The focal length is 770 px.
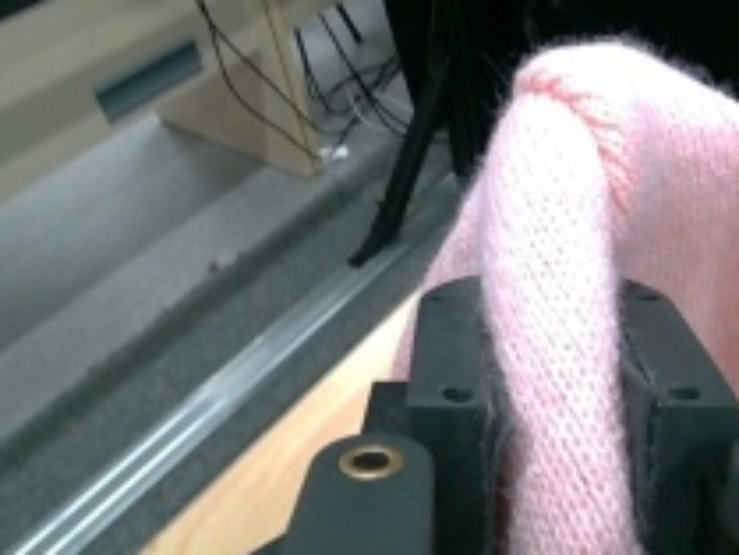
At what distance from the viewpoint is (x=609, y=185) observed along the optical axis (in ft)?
0.319

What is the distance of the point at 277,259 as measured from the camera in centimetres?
155.0

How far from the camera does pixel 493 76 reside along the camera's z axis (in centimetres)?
150.2

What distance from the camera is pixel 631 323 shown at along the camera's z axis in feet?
0.307

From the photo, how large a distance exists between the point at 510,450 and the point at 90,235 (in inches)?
69.04

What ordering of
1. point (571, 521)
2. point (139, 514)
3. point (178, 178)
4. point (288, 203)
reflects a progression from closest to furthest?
point (571, 521) < point (139, 514) < point (288, 203) < point (178, 178)

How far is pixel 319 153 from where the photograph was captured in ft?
5.790

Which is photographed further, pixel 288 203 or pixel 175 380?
pixel 288 203

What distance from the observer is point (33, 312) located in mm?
1563

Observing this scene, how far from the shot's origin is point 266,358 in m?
1.360

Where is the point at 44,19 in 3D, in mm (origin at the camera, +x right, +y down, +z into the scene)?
(-488, -392, 1239)

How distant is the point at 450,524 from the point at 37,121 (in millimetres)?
1350

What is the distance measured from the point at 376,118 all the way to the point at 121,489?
1.051 metres

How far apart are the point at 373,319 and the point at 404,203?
24.5 cm

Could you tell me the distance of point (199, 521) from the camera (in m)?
0.447

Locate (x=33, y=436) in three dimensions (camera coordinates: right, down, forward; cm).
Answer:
(-54.4, 26.2, 132.1)

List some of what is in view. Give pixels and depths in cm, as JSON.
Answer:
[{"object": "hat", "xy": [560, 440], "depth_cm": 8.0}]

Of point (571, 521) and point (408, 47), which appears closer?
point (571, 521)
